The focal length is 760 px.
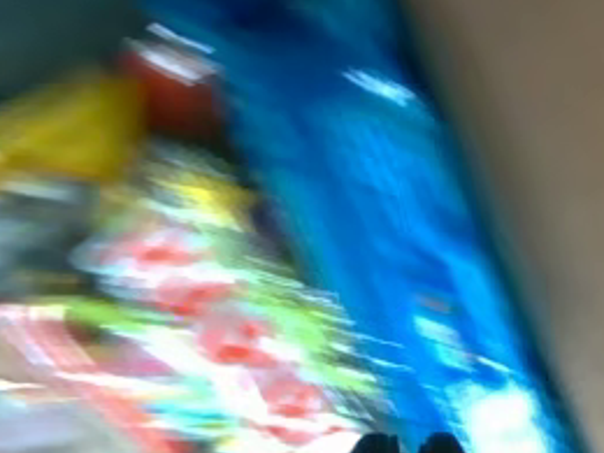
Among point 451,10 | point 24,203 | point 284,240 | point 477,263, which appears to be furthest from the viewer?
point 451,10

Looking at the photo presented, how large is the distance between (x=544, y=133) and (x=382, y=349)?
116 millimetres

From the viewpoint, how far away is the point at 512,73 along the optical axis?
256 millimetres

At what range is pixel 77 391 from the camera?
0.683 feet

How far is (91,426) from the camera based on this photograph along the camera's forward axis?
8.38 inches

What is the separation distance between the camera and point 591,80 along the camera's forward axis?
0.840 ft

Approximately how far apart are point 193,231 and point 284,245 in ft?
0.08

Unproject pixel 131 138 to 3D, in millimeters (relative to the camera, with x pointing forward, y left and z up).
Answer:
(233, 50, 26)

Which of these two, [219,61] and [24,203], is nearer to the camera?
[219,61]

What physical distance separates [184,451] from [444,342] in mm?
83

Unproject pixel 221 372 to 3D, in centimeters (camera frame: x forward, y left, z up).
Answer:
(21.2, 2.1, -4.0)

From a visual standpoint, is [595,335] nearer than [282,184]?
No

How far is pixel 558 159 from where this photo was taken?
26.0cm

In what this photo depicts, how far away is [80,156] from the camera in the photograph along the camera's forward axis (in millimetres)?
232

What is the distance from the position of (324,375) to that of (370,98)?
8.0 cm

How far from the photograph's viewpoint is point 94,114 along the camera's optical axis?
0.23m

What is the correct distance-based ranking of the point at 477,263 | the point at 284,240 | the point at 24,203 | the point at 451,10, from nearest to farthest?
the point at 477,263 → the point at 284,240 → the point at 24,203 → the point at 451,10

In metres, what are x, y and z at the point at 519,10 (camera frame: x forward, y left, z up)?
(0.253, -0.076, 0.075)

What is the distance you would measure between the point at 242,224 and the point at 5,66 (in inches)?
2.82

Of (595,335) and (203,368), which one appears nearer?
(203,368)

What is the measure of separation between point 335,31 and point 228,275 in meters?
0.07

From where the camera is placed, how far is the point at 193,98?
0.770 ft

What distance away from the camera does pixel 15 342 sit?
0.660ft
